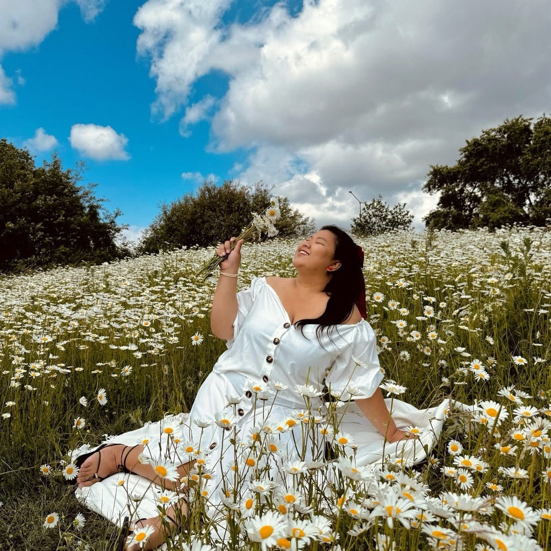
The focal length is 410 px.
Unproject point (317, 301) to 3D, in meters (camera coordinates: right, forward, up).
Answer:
(0.29, 2.78, -0.17)

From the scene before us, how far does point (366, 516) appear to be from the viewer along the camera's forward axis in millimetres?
1044

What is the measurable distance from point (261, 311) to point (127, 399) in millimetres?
1417

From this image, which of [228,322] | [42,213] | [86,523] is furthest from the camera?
[42,213]

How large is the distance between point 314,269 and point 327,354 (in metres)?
0.60

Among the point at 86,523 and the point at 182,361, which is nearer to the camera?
the point at 86,523

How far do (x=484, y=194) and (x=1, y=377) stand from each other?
2761 centimetres

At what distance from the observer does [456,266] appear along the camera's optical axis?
5.28 m

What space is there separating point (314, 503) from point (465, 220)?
2829 centimetres

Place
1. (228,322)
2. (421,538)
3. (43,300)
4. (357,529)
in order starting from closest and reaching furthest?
(357,529) < (421,538) < (228,322) < (43,300)

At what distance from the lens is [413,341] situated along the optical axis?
11.5 feet

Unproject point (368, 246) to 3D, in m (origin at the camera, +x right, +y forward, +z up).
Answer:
(1.92, 8.45, 0.59)

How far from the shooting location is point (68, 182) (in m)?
20.3

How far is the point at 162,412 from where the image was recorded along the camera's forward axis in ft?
7.67

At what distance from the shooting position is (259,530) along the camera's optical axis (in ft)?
2.87

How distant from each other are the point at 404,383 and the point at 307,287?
1131 millimetres

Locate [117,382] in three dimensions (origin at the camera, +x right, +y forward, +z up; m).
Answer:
(-1.30, 3.37, -0.87)

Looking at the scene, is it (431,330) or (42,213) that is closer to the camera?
(431,330)

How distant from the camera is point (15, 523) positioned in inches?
80.5

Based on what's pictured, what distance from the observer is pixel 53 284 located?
7027 mm

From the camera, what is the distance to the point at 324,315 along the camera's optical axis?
2592 millimetres

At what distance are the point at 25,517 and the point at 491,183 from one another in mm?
28836

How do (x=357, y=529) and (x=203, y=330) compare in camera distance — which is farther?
(x=203, y=330)
